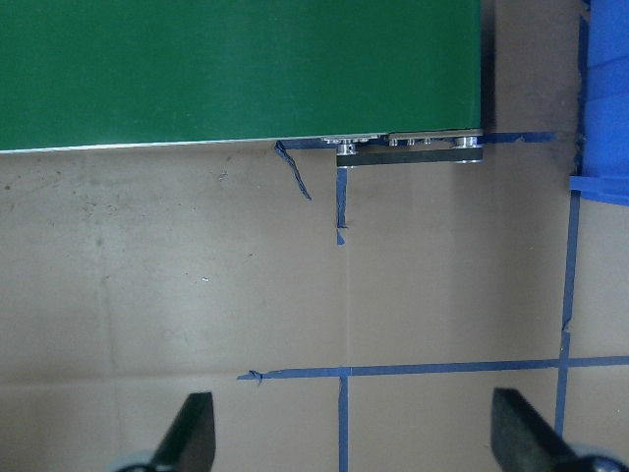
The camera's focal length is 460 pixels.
sideways and vertical correction to aim the gripper at the blue bin at (603, 181)? [centimetres] Use a full sentence.
Answer: Move 24.4 cm to the right and 7.9 cm up to align with the blue bin at (603, 181).
what's the forward distance to the blue bin at (603, 181) from the fingertips along the gripper's axis
[centimetres] Tell me briefly.
Answer: The blue bin at (603, 181) is 25.8 cm ahead.
